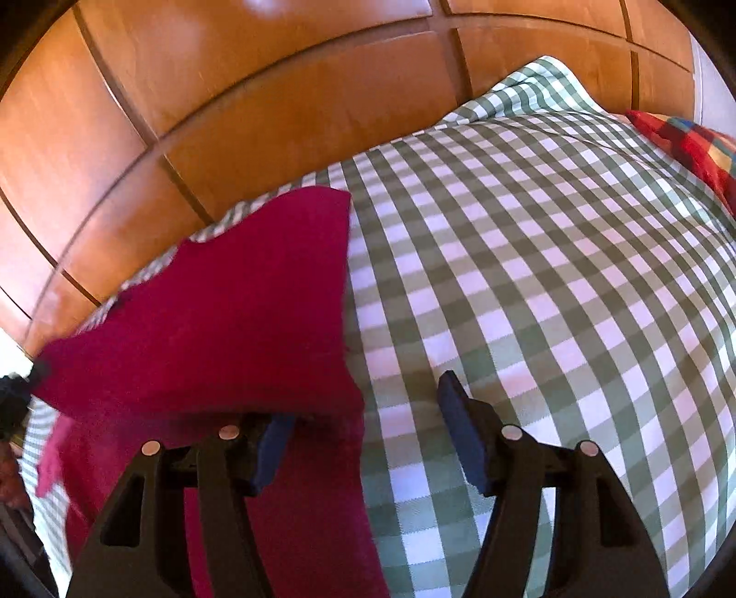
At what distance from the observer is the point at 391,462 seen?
10.6cm

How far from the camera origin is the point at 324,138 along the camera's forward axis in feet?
0.963

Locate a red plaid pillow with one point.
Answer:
(690, 143)

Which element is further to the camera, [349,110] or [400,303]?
[349,110]

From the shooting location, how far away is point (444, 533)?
82 millimetres

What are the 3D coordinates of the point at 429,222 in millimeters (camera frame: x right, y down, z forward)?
(41, -58, 181)

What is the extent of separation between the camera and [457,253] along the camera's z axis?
0.160 meters

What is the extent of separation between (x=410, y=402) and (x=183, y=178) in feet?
1.237

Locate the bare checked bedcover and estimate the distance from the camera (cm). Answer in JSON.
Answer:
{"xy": [529, 276], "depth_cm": 13.5}

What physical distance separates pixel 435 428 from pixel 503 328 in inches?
2.20

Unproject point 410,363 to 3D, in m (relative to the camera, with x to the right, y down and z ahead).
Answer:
(0.019, 0.024, 0.130)

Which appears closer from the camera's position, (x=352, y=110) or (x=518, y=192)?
(x=518, y=192)

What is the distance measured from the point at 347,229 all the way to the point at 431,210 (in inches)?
2.39

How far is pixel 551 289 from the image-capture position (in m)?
0.126

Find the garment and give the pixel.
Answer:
(230, 313)

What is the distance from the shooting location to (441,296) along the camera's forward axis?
146 mm

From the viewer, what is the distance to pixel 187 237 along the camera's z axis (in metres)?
0.354

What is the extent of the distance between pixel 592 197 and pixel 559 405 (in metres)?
0.160

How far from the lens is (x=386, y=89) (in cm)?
25.5

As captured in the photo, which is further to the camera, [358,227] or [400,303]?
[358,227]
